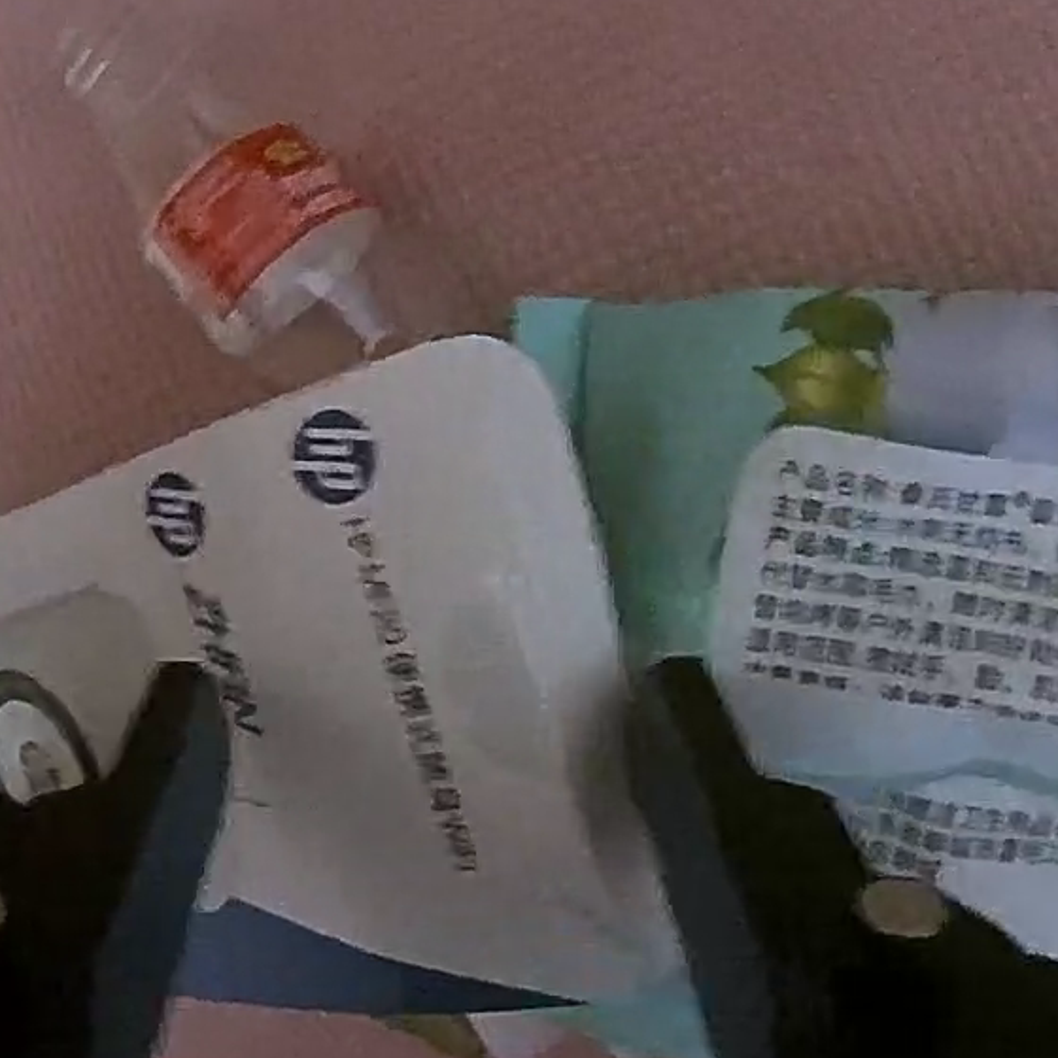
**Could you estimate how far the red label is from the camera in inches? Tell me briefly.**
Looks like 6.7 inches.

**What's the physical length of the red label in inches? Tell me briefly.**
Around 1.1 inches, longest side.

**Is the red label's width under 2 inches? (yes/no)**
Yes

